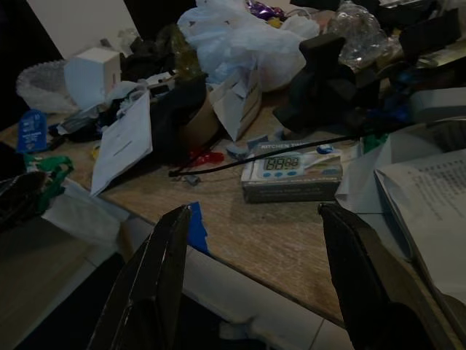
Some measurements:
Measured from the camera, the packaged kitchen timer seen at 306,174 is 23 cm away.
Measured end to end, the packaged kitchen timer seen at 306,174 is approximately 8 cm.
